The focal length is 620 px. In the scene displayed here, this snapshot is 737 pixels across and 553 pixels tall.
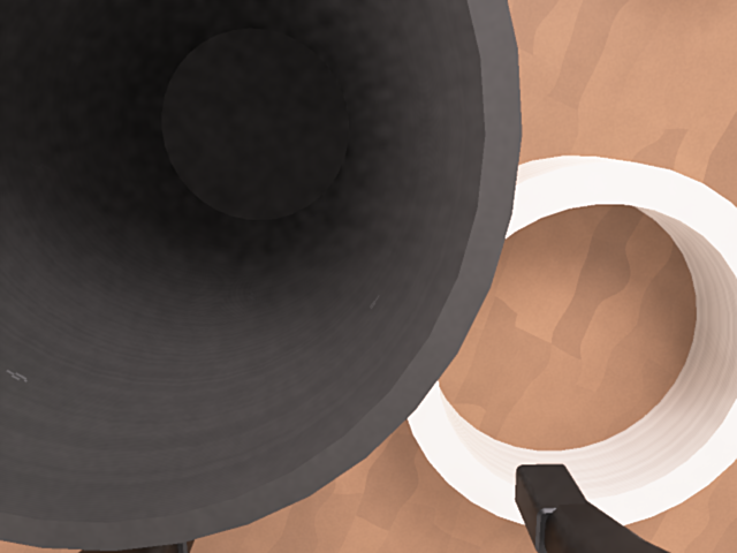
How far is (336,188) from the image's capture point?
5.76 inches

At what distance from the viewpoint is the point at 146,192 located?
0.448 ft

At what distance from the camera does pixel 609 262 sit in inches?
6.68

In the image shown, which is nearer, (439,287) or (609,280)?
(439,287)

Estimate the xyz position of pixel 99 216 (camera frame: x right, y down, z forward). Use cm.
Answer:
(-5.0, -1.1, 11.5)

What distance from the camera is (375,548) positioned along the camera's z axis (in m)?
0.190

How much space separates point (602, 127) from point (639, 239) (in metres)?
0.032

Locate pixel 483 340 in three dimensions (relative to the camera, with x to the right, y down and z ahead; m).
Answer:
(0.032, 0.018, 0.174)

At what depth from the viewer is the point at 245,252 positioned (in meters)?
0.135

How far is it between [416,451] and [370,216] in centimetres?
10.4

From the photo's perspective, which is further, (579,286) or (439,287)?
(579,286)

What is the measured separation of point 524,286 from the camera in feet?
0.560

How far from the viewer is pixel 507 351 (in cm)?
17.5

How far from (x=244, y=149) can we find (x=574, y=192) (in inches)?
3.14

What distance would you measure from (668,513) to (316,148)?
151 mm

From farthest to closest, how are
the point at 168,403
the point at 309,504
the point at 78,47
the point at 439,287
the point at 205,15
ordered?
the point at 309,504 > the point at 205,15 > the point at 78,47 > the point at 168,403 > the point at 439,287

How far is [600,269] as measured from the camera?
170 millimetres
